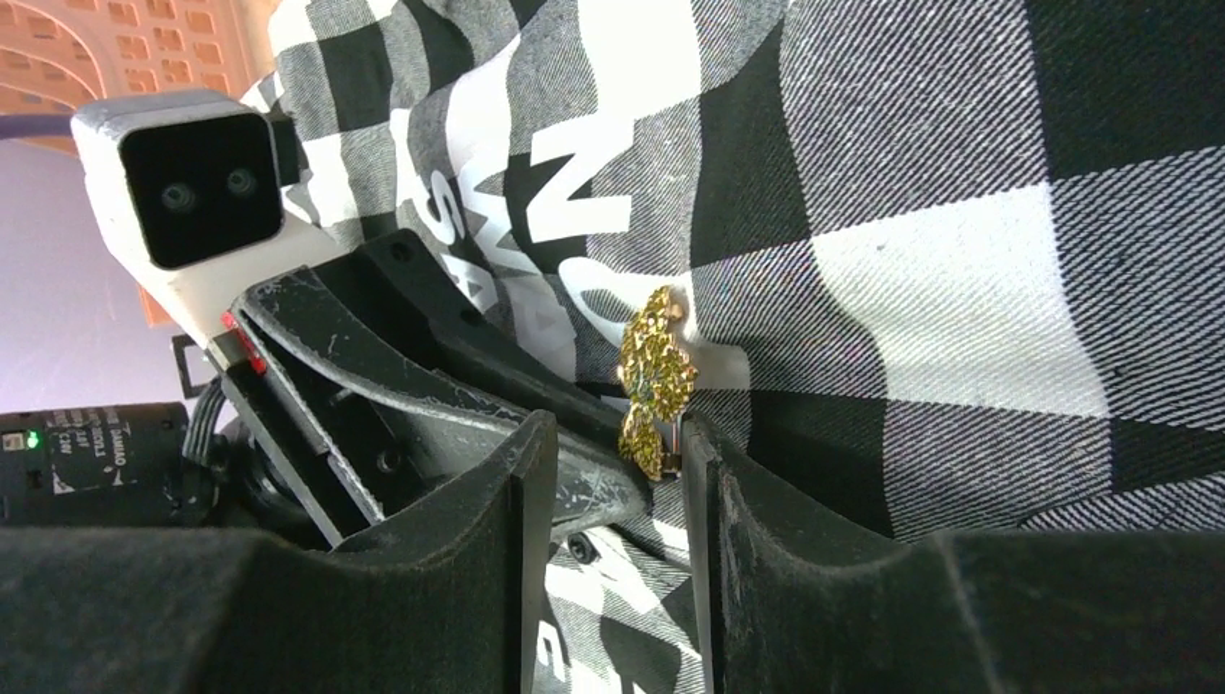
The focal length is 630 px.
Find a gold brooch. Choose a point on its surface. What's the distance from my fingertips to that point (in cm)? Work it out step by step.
Where the fingertips would meet: pixel (617, 422), depth ≈ 15.0 cm
Gold brooch: pixel (656, 375), depth ≈ 15.2 cm
Forward = object depth - fingertip depth = 15.2 - 15.0 = 0.2 cm
Right of the fingertips ≈ 0.9 cm
Down from the fingertips ≈ -1.1 cm
Total distance = √(forward² + right² + down²) = √(0.2² + 0.9² + (-1.1)²) = 1.4 cm
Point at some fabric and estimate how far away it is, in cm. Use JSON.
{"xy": [912, 180], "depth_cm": 10.6}
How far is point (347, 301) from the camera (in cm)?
19.2
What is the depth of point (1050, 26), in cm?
8.6
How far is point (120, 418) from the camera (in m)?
0.216
